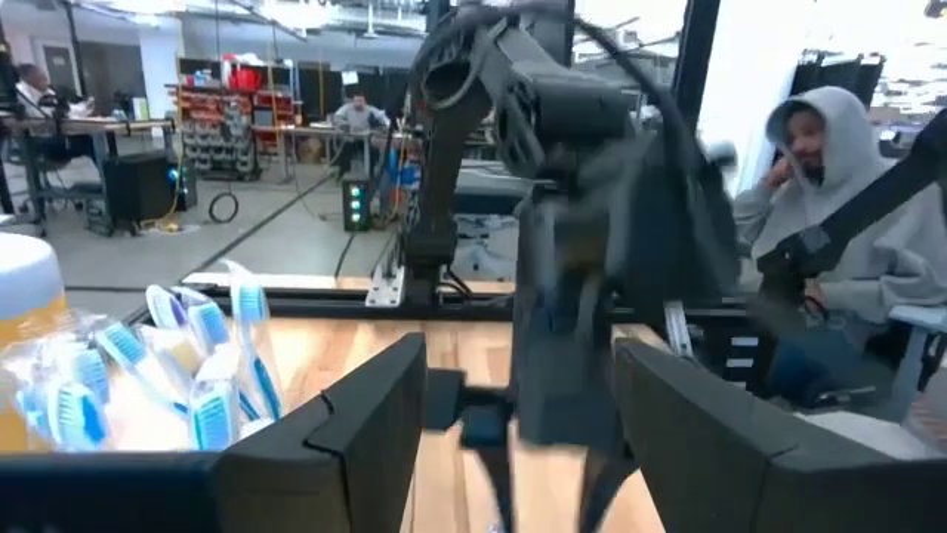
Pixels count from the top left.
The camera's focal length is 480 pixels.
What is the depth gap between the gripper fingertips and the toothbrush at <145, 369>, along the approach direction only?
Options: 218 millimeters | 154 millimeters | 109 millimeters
154 millimeters
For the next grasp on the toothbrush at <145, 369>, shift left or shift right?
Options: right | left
left
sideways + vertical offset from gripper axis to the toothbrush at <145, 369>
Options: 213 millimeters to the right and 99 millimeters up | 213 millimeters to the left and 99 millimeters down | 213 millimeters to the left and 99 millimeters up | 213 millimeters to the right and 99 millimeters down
213 millimeters to the left and 99 millimeters down
